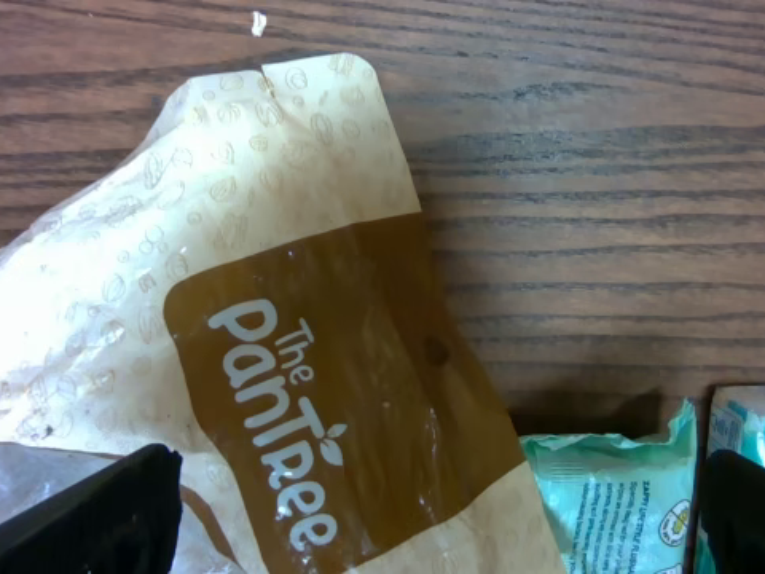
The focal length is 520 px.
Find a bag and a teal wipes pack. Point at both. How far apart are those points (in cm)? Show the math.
Bag: pixel (207, 318), depth: about 10.7 cm
Teal wipes pack: pixel (614, 480), depth: about 13.0 cm
Difference across the image: about 10.1 cm
Depth difference = 13.0 - 10.7 = 2.3 cm
Distance = sqrt(difference across the image^2 + depth difference^2) = sqrt(10.1^2 + 2.3^2) = 10.4 cm
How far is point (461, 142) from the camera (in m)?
0.147
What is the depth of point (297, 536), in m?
0.108
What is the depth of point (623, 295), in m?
0.155
